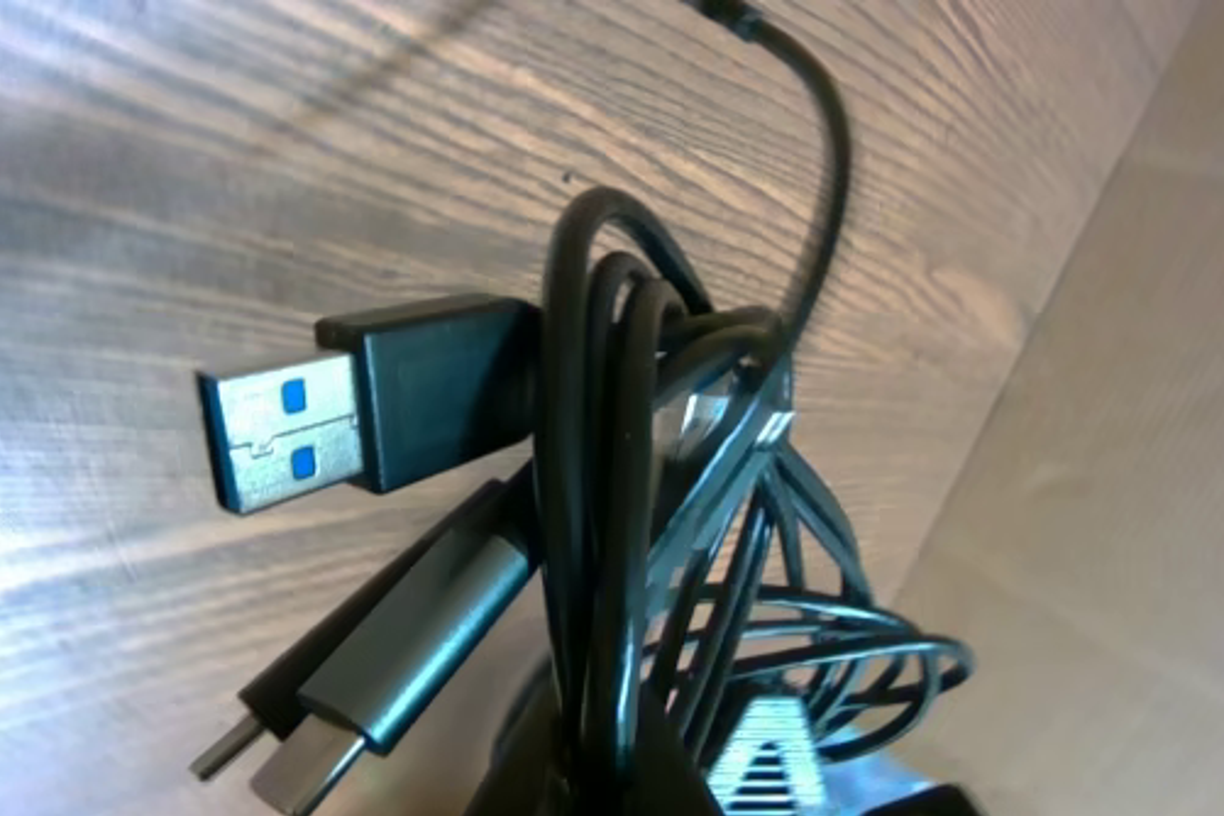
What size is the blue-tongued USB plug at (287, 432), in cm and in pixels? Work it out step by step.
Real size ~ 1.6 cm
Endpoints: (210, 444), (357, 423)
Size in pixels = sqrt((357 - 210)**2 + (444 - 423)**2) = 148 px
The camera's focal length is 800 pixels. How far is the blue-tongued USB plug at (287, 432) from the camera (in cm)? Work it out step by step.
Depth = focal length * real size / size in pixels = 800 * 1.6 / 148 = 8.6 cm
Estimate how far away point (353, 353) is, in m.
0.094
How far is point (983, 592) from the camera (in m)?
0.756
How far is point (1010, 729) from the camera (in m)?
0.740
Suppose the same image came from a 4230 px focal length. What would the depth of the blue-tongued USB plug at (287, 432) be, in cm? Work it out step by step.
Depth = focal length * real size / size in pixels = 4230 * 1.6 / 148 = 45.7 cm
